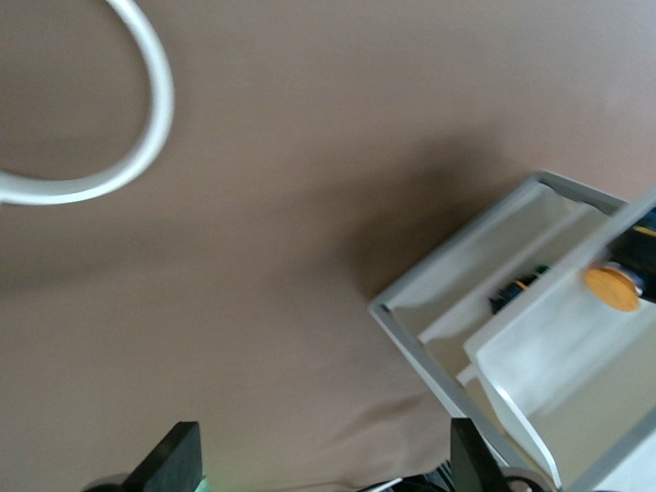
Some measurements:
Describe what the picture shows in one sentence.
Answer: A gripper's dark fingers reach in at the bottom of a view of a plain brownish surface, with a curved white ring-like object at the upper left and a grey-and-white compartmented container holding a few small items at the right.
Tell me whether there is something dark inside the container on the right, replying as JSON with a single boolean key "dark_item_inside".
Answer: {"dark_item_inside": true}
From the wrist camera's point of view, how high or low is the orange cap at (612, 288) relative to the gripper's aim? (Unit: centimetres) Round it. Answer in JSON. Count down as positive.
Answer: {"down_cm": -4}
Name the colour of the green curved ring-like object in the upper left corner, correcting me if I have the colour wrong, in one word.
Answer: White
